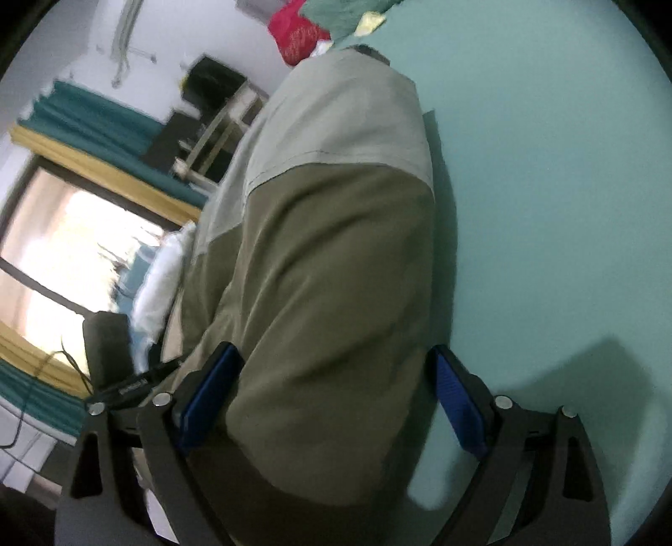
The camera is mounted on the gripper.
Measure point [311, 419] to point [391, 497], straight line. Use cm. About 6.6cm.
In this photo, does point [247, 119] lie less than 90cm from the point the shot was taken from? No.
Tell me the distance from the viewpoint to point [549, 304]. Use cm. About 7.5cm.
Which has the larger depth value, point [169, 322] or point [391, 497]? Point [169, 322].
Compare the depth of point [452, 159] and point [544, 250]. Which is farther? Point [452, 159].
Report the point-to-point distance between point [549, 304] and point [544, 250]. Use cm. About 2.4cm.
